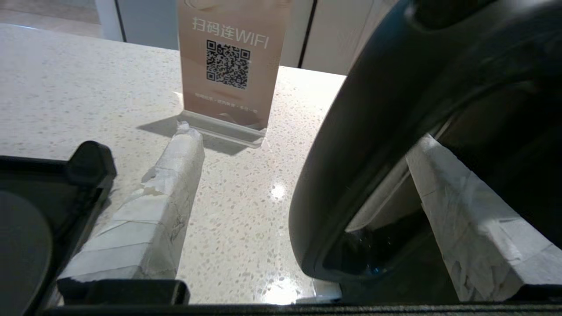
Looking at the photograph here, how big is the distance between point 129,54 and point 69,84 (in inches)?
3.80

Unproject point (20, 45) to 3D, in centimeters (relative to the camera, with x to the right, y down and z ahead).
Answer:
(-34.9, -15.0, 37.2)

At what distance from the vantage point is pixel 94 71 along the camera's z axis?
1.189 feet

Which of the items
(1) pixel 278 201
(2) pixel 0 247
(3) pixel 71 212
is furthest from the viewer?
(1) pixel 278 201

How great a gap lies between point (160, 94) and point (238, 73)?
129mm

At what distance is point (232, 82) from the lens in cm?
29.6

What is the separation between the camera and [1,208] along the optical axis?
204mm

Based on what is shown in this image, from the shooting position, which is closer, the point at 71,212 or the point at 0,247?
the point at 0,247

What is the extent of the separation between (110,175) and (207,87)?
0.132 metres

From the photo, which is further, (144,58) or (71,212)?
(144,58)

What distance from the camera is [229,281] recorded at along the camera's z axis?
21.9 cm

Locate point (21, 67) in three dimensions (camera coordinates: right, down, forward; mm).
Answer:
(-320, -111, 342)

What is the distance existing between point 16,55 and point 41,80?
0.069m

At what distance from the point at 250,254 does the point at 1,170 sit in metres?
0.223

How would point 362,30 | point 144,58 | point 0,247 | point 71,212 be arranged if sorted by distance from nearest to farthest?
point 0,247 → point 71,212 → point 144,58 → point 362,30

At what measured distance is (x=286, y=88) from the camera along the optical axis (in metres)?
0.420

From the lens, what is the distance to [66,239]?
20.4cm

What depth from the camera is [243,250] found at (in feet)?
0.782

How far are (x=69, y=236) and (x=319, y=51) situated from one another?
1649 mm

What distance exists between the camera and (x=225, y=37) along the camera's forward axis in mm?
266

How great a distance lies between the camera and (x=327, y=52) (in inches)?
65.75

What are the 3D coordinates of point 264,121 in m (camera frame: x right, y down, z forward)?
(-0.020, -0.042, 0.324)

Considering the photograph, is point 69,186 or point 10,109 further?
point 10,109
